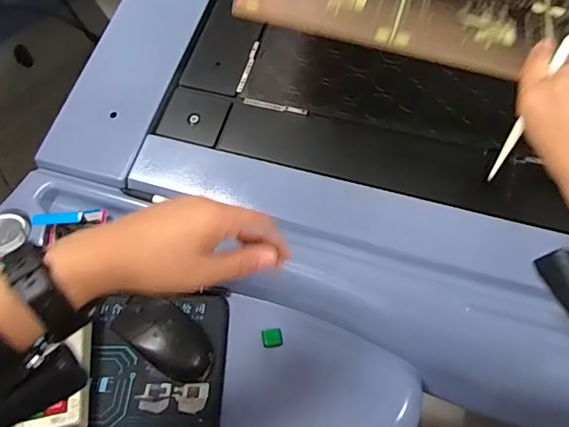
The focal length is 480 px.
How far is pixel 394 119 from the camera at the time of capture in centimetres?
55.3

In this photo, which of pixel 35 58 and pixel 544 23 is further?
pixel 35 58

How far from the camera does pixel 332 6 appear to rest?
1.577 ft

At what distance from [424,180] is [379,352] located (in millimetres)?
192

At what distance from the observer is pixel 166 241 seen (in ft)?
1.004

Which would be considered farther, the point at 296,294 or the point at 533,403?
the point at 296,294

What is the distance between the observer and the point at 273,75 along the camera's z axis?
0.587 m

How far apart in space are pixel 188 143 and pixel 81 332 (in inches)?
9.40

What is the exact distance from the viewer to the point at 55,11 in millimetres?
846

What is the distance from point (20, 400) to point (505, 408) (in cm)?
42.4

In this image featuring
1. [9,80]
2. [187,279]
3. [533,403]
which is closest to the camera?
[187,279]

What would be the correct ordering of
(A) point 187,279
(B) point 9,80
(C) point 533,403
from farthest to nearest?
(B) point 9,80
(C) point 533,403
(A) point 187,279

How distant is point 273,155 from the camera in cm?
55.7

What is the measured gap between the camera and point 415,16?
1.583 feet

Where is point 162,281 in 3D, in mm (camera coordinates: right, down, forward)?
(-79, 44, 309)

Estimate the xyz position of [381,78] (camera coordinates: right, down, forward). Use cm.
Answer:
(11.6, -16.0, 56.8)

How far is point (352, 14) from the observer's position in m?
0.479

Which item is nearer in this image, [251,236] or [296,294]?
[251,236]

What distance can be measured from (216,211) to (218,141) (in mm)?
262

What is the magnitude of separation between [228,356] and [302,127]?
0.884 feet

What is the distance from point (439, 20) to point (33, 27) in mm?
902

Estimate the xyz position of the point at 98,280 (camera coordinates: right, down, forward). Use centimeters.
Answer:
(-11.4, 4.1, 29.2)

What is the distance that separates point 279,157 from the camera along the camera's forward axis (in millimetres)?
556
